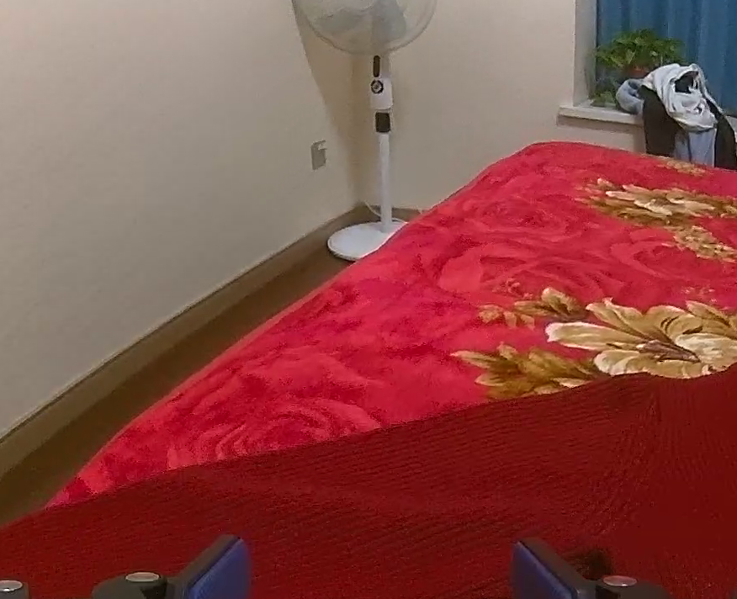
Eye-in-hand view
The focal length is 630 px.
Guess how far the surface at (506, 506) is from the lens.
33 cm.

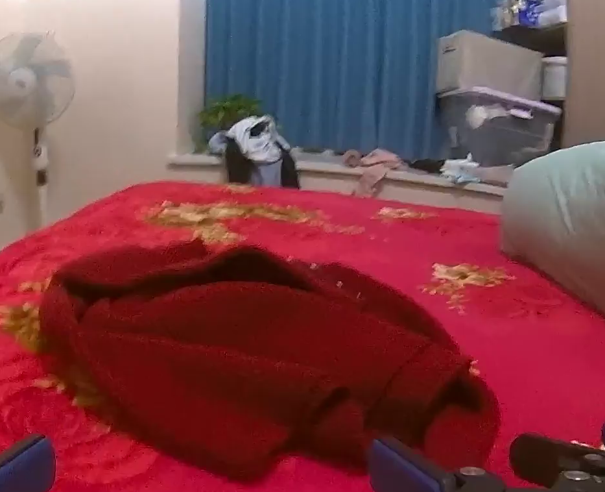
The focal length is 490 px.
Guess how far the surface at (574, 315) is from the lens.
84 cm.

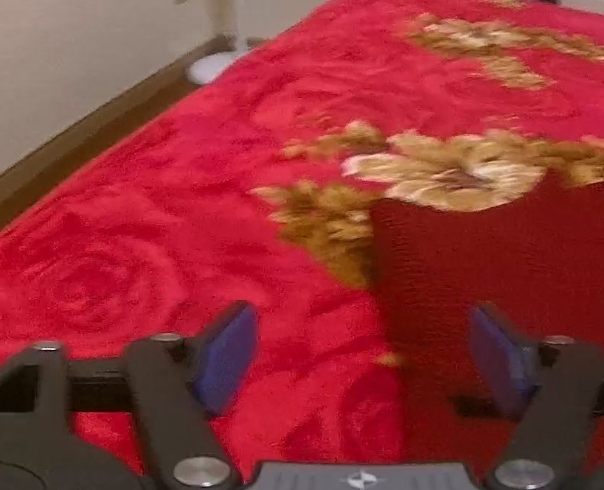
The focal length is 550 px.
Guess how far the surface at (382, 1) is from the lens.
118 cm.

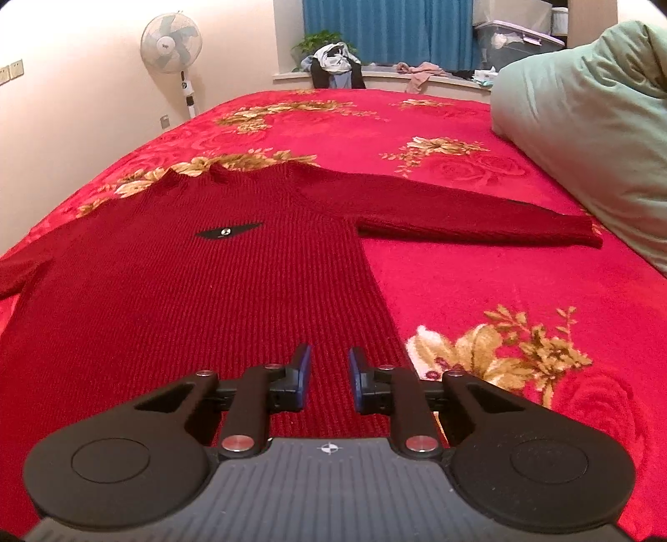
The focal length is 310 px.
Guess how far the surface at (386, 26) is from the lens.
184 cm.

